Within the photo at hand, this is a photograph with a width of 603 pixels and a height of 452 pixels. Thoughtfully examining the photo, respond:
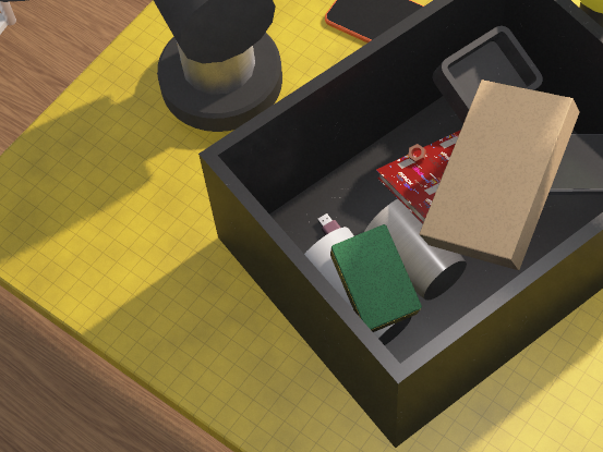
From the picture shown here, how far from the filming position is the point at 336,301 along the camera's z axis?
3.641 ft

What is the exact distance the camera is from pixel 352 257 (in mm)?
1196

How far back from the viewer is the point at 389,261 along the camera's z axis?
1195mm

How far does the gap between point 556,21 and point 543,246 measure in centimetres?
23.5

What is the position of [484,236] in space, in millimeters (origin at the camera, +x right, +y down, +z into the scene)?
(167, 10, 1138)

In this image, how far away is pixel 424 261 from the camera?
4.051ft

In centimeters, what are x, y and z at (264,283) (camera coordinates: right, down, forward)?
(-3.8, 5.9, 128.1)

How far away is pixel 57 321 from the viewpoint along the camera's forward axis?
1314mm

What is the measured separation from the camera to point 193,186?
1.373m

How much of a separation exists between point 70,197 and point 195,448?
2.550 ft

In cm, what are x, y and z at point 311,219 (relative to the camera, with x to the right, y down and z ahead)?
(1.1, -0.7, 134.3)

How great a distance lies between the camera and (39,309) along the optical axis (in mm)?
1323

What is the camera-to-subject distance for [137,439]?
2.052 meters

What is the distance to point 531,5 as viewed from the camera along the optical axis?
1.302m
